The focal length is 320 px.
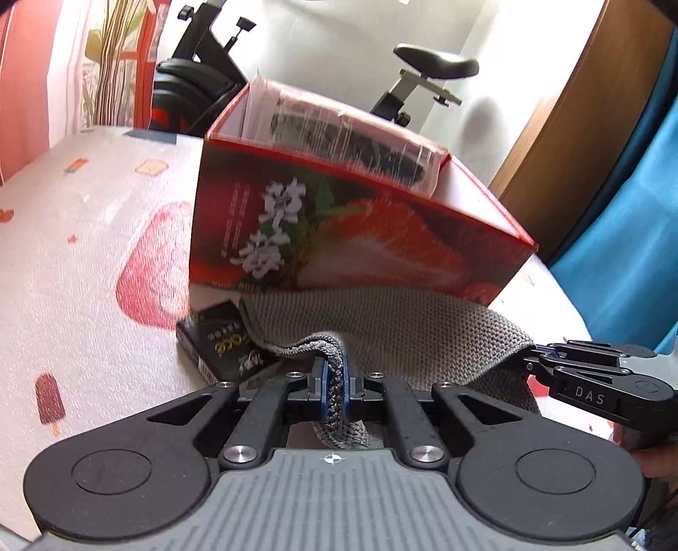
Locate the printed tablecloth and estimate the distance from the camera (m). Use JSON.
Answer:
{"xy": [84, 254], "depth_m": 0.220}

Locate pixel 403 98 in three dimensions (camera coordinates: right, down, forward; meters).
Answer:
(0.200, -0.535, 0.777)

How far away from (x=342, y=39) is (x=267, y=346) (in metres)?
1.110

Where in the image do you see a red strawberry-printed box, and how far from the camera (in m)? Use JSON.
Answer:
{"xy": [351, 221], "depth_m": 0.224}

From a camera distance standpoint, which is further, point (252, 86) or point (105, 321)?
point (252, 86)

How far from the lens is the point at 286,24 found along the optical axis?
0.800 m

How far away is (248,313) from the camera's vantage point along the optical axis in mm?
224

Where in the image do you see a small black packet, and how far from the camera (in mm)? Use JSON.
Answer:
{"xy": [219, 343], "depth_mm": 197}

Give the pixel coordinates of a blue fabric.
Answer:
(627,212)

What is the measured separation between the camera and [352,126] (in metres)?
0.362

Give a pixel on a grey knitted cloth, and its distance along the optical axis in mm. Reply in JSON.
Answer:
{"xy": [406, 331], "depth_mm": 218}

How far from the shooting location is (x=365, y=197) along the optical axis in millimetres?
212

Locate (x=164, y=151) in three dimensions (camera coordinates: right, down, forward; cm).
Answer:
(-25.2, -19.9, 39.4)

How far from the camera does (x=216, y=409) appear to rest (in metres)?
0.076

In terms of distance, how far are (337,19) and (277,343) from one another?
3.685 feet

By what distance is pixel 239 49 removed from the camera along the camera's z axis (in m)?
0.842

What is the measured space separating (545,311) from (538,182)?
36.6 cm

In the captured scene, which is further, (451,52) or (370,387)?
(451,52)

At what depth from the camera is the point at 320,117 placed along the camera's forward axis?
1.146 ft

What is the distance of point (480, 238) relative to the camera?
0.248 m

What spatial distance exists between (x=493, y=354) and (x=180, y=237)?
293 millimetres

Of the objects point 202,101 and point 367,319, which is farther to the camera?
point 202,101
